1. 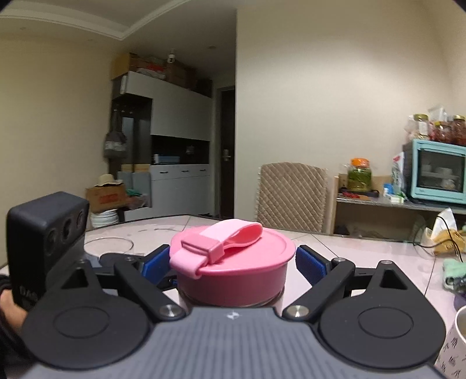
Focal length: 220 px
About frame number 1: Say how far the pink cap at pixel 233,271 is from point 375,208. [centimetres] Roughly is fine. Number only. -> 121
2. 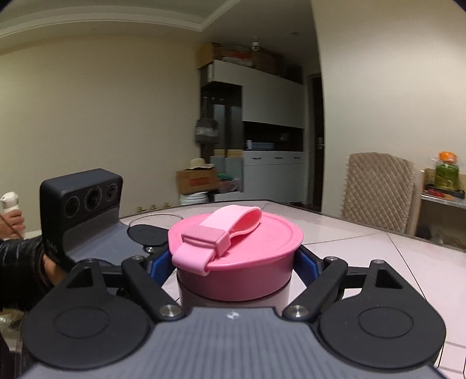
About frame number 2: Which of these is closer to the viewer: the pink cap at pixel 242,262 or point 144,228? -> pink cap at pixel 242,262
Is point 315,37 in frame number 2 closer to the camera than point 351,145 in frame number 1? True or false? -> false
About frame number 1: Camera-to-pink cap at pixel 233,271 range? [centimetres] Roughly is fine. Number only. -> 11
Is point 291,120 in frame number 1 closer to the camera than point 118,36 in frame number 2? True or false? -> true
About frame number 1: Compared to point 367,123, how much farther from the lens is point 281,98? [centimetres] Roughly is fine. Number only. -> 25
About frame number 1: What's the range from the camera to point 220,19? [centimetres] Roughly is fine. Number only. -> 152
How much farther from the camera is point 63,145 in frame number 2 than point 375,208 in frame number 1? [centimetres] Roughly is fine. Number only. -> 59
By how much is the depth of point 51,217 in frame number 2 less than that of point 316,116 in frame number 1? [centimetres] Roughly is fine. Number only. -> 109
